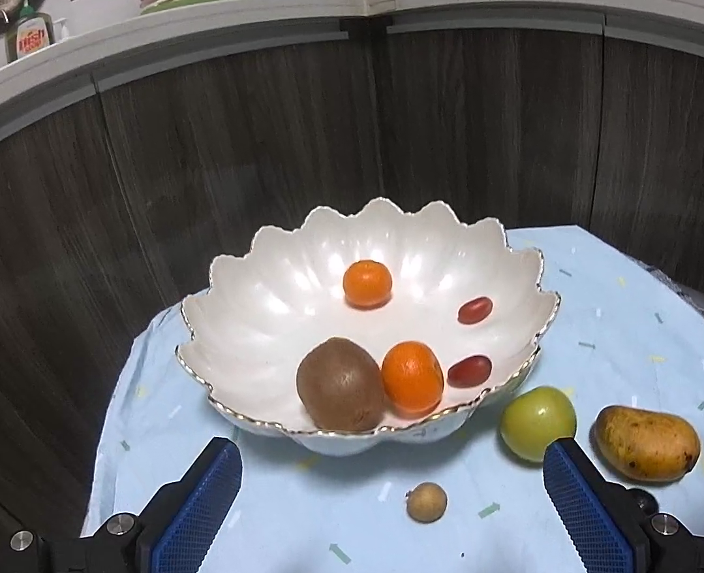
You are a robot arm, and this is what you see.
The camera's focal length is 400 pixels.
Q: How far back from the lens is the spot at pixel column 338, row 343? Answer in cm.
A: 24.6 cm
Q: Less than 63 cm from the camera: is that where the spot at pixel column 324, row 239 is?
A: Yes
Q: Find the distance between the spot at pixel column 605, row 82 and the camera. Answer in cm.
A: 37.3 cm
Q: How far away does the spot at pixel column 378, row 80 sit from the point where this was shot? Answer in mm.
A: 622 mm
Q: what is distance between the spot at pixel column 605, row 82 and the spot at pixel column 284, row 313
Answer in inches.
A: 18.1 in
